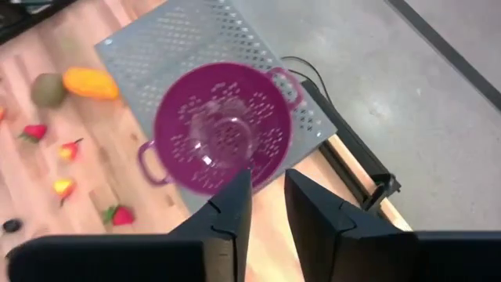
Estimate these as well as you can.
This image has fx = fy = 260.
(1) Not the length, the width: how wide is the colander?
(A) 5.9 in
(B) 3.1 in
Solution: (A) 5.9 in
(2) Give the depth of the small round fruit located at 49,92 relative to the camera.
(A) 4.4 in
(B) 7.3 in
(C) 19.4 in
(D) 11.9 in
Solution: (C) 19.4 in
(3) How far is the colander from me, looking through this camera?
(A) 25.2 in
(B) 17.9 in
(C) 9.0 in
(D) 12.7 in
Solution: (D) 12.7 in
